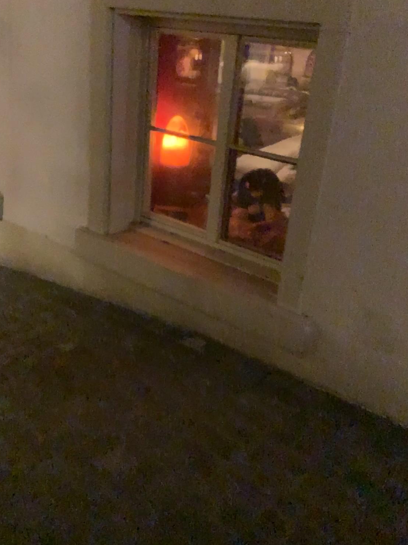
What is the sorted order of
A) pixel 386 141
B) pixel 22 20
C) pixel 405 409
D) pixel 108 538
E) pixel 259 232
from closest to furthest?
pixel 108 538, pixel 386 141, pixel 405 409, pixel 259 232, pixel 22 20

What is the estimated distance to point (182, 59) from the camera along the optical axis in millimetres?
2658

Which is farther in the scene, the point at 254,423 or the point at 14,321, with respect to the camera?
the point at 14,321

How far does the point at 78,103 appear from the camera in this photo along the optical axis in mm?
2825

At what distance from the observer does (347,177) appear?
205cm

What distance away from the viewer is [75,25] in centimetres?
270

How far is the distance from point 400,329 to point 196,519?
0.94 m

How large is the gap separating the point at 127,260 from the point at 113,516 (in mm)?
1354

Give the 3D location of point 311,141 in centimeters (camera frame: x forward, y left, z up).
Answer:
(209, -38, 46)

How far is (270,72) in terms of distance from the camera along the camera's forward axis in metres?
2.38

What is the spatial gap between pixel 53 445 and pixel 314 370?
1.03m

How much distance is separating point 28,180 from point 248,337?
1.59 meters

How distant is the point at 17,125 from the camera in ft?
10.4

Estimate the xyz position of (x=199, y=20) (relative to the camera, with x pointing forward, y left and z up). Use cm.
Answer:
(233, 2, 100)

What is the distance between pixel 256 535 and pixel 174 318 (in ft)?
4.07

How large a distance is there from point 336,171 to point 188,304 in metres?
0.93

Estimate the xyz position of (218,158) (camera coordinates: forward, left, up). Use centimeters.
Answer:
(267, -7, 52)

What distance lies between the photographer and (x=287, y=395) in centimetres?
228

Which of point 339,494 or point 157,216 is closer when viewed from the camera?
point 339,494

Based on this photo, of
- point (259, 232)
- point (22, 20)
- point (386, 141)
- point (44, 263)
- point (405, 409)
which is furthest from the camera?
point (44, 263)

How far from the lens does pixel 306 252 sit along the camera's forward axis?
2.23 metres

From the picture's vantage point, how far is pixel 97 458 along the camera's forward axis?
191cm

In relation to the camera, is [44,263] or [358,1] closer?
[358,1]
